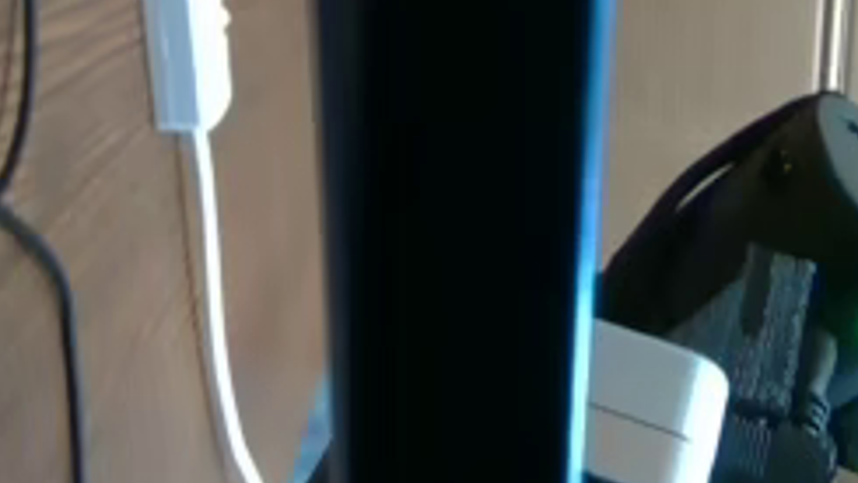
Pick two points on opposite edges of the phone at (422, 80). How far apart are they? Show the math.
Actual span ≈ 1.2 cm
Endpoints: (323, 80), (604, 80)
Span in pixels = 604 − 323 = 281 px
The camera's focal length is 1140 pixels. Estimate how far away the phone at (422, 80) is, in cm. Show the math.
Depth = focal length × actual span ÷ span in pixels = 1140 × 1.2 ÷ 281 = 4.9 cm
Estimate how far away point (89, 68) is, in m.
0.48
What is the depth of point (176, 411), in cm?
58.3
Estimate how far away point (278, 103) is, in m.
0.83
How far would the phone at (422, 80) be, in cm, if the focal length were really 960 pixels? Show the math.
Depth = focal length × actual span ÷ span in pixels = 960 × 1.2 ÷ 281 = 4.1 cm
